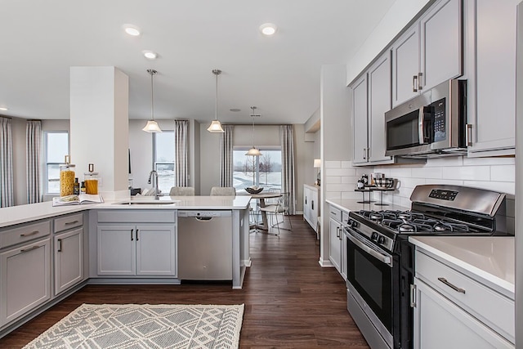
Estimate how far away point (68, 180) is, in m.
2.955
